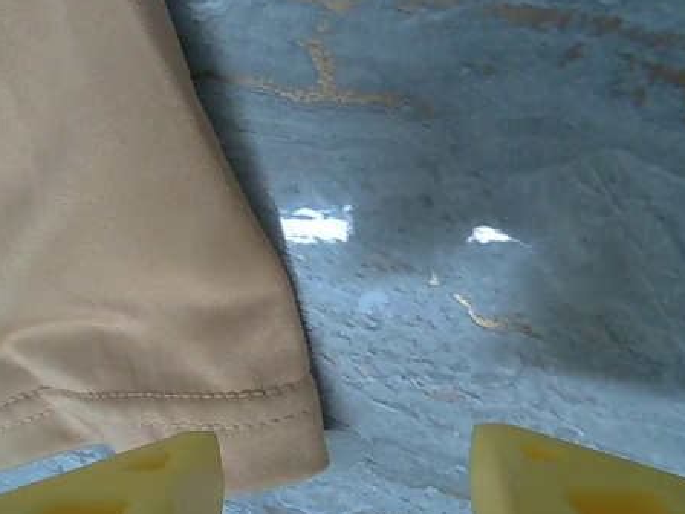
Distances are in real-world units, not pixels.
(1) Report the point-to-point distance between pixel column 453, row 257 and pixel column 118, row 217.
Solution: Around 6.5 centimetres.
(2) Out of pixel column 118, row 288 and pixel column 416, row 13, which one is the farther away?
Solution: My answer is pixel column 118, row 288.
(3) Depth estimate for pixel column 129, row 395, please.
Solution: Pixel column 129, row 395 sits about 13.5 centimetres away.
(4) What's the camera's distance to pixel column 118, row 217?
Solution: I'd estimate 11.7 centimetres.
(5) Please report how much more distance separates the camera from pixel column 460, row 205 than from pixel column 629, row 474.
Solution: It's 2.2 centimetres deeper.
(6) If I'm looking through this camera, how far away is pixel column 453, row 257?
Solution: 10.1 centimetres.
